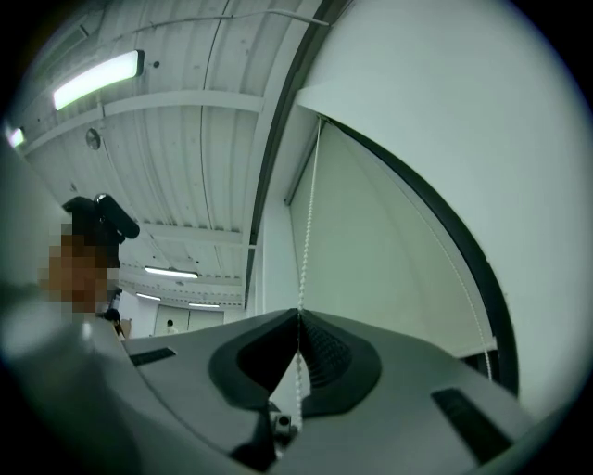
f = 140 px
Farther one, point column 239, row 217 or point column 309, row 148?
1) point column 309, row 148
2) point column 239, row 217
2)
I'd like the distance from the camera to point column 395, row 194.
1) 65 cm
2) 18 cm
3) 35 cm
3)
How far does the camera sit from point column 393, row 243?
1) 66 cm
2) 35 cm
2)
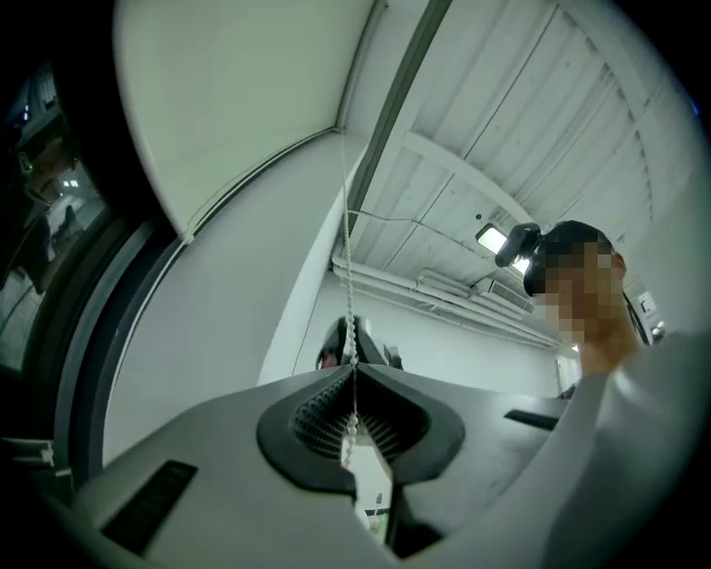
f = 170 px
Farther one, point column 374, row 211 or point column 412, row 356?
1) point column 412, row 356
2) point column 374, row 211
1)
I'd like the distance from the camera to point column 396, row 267.
1) 81 cm
2) 128 cm
3) 51 cm
4) 203 cm
4)
How far does the camera sit from point column 246, row 333?
1) 36 cm
2) 20 cm
3) 68 cm
2)
